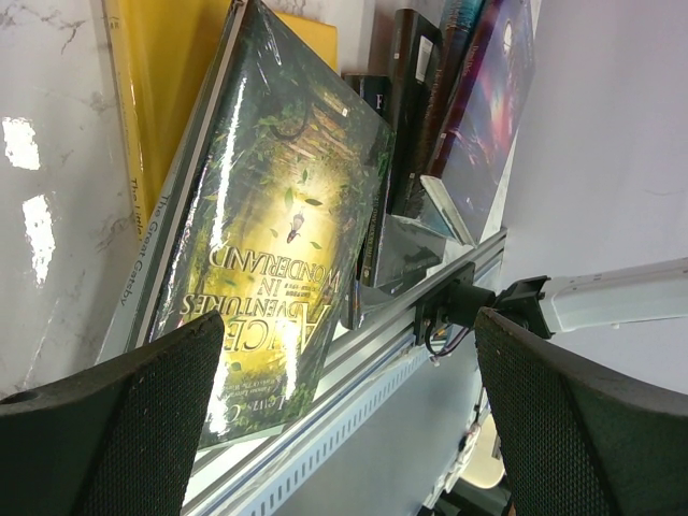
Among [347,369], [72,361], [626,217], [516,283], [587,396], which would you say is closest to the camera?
[587,396]

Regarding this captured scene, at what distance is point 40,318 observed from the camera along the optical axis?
0.188 m

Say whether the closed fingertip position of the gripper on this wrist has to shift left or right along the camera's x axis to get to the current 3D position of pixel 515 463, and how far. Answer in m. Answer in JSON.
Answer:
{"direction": "right", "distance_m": 0.044}

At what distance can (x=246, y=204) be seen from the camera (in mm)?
204

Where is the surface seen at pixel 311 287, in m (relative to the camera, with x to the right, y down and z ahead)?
(-0.024, 0.017, 0.266)

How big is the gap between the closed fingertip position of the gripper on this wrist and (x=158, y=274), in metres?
0.087

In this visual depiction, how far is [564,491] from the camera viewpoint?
83mm

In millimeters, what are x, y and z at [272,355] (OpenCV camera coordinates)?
(-46, 57, 252)

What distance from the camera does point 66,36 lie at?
0.171 metres

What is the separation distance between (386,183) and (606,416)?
0.287 meters

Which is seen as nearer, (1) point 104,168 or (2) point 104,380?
(2) point 104,380

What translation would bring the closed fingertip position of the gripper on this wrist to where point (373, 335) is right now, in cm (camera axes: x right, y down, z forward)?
(2.8, 6.6, 32.0)

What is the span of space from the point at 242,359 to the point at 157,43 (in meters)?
0.161

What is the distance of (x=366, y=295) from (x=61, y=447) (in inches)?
13.01

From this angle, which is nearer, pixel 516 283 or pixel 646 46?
pixel 516 283

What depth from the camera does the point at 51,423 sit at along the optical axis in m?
0.064

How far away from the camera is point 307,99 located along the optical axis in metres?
0.219

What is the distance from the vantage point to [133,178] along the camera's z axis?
0.199m

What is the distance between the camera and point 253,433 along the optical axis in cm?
25.9

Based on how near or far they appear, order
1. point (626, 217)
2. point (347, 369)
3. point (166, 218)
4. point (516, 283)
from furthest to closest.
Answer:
point (626, 217), point (516, 283), point (347, 369), point (166, 218)

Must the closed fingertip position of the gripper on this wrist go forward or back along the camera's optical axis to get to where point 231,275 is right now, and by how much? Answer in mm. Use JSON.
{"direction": "forward", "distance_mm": 59}

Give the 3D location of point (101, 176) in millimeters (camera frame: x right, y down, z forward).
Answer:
(-117, -39, 196)

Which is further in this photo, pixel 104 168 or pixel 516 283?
pixel 516 283

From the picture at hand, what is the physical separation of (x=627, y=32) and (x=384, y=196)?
599 mm

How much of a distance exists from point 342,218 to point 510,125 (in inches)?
9.61

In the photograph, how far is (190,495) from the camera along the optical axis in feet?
0.961

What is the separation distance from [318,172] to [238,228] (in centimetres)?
6.3
